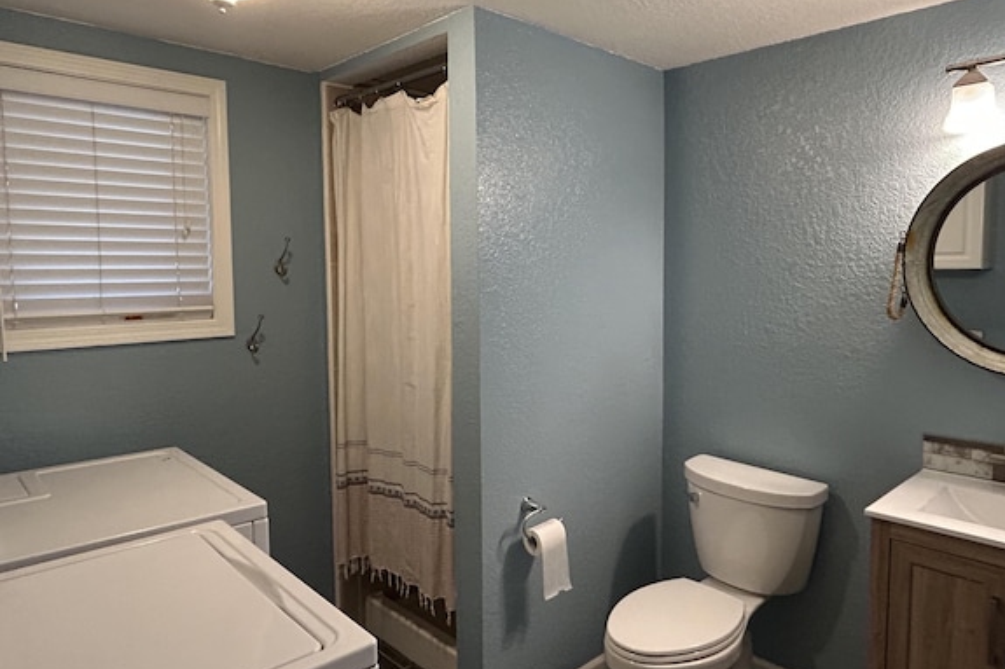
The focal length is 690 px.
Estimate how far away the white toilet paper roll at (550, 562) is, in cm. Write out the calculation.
Opposite edges: (542, 522), (564, 592)
True size ≈ 23.3 cm
Apparent size = √((564 − 542)² + (592 − 522)²) = 73 px
Depth = focal length × true size / apparent size = 690 × 23.3 / 73 = 220.2 cm
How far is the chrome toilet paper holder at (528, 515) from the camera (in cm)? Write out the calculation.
Opposite edges: (537, 502), (522, 538)
True size ≈ 12.7 cm
Apparent size = √((537 − 522)² + (538 − 502)²) = 39 px
Depth = focal length × true size / apparent size = 690 × 12.7 / 39 = 224.7 cm
